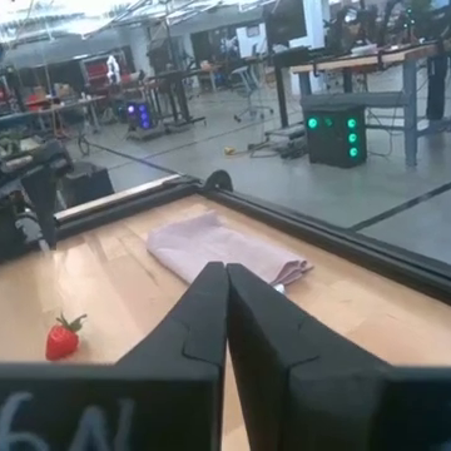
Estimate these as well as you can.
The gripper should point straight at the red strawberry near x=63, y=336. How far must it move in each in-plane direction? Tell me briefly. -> 13.5 cm left and 19.6 cm down to line up with the red strawberry near x=63, y=336.
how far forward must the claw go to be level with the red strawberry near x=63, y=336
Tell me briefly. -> Roughly 24.9 cm ahead of the tips.
